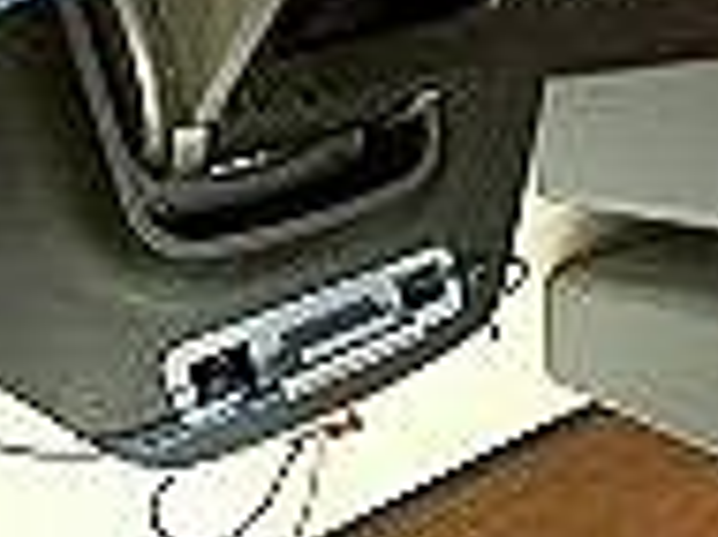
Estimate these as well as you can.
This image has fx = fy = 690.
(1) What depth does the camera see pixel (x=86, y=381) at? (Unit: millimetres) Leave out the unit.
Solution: 393
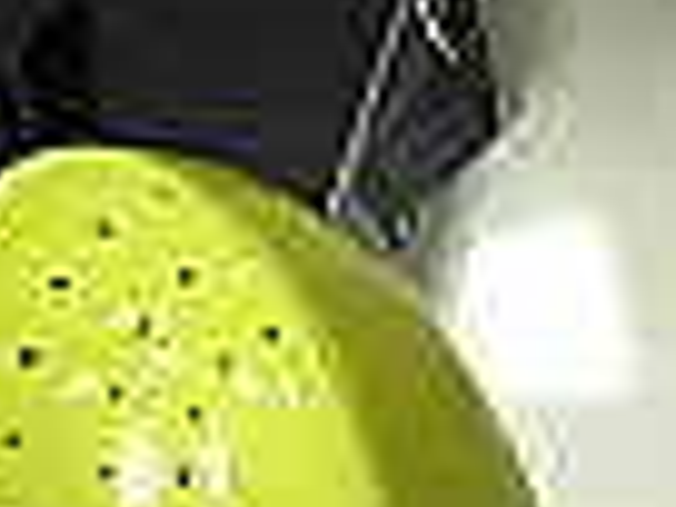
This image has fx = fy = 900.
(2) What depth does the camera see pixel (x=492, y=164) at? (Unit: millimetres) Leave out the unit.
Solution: 752
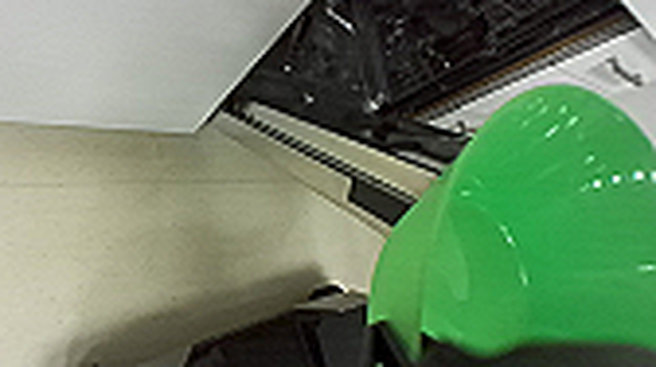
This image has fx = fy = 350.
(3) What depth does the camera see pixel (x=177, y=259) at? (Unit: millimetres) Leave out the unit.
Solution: 854
